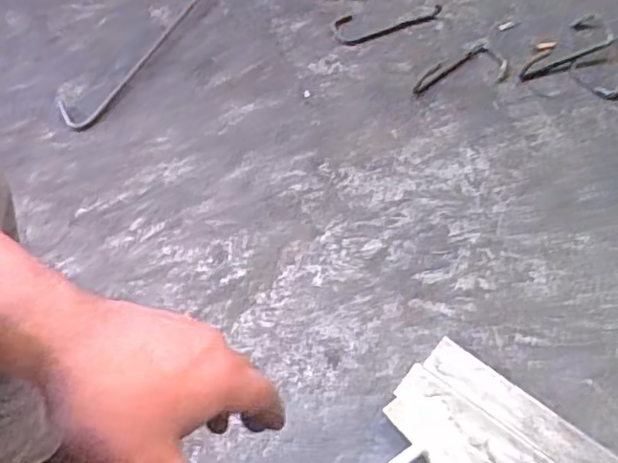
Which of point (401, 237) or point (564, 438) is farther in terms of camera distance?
point (401, 237)

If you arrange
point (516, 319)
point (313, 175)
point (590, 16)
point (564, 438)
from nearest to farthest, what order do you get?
point (564, 438), point (516, 319), point (313, 175), point (590, 16)

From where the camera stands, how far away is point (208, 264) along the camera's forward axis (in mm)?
857

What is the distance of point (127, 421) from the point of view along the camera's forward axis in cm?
30.7

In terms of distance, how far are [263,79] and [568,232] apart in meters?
0.505

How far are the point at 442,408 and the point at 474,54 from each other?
56.7 cm

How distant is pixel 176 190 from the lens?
3.005 feet

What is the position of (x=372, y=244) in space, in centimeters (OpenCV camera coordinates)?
(8.6, 1.8, 86.4)

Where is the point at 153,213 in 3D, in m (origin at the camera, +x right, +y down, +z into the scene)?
(-0.219, -0.025, 0.897)

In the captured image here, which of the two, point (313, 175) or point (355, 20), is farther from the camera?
point (355, 20)

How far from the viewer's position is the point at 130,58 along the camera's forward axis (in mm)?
1024

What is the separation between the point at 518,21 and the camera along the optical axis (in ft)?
3.419

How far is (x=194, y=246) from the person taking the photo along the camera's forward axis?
2.852 ft

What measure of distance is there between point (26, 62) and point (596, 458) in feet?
3.306

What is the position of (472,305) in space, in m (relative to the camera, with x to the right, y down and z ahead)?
(0.209, 0.095, 0.816)

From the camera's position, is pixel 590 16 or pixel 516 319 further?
pixel 590 16

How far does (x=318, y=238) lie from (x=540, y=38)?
50.5 centimetres

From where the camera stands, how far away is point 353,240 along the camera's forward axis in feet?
2.842

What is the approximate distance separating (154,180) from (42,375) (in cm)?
64.7

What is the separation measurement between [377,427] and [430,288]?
0.197m

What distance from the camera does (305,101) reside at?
0.978 metres

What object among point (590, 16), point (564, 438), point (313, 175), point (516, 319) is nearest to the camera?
point (564, 438)

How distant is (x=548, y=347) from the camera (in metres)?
0.790
